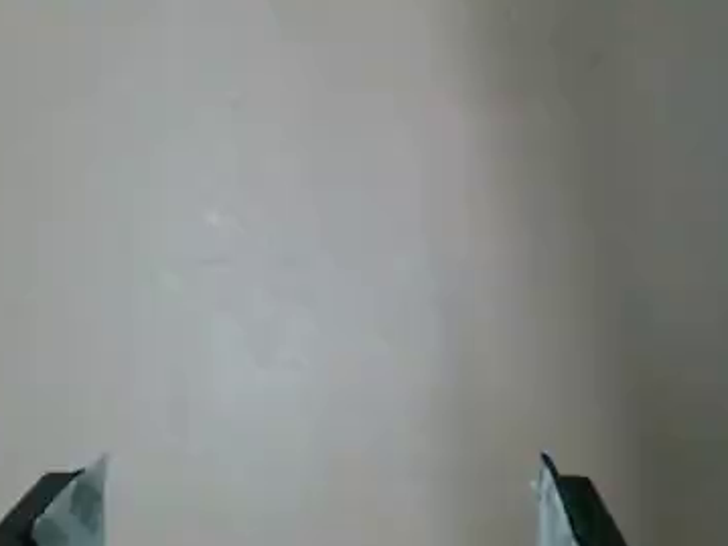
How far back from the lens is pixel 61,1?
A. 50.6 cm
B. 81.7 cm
A
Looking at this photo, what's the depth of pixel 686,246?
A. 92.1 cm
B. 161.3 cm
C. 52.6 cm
C
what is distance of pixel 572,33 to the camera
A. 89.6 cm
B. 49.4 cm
B
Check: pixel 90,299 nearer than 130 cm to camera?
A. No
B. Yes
B
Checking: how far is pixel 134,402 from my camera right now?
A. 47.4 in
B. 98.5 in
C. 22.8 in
C
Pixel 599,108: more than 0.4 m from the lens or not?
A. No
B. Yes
B
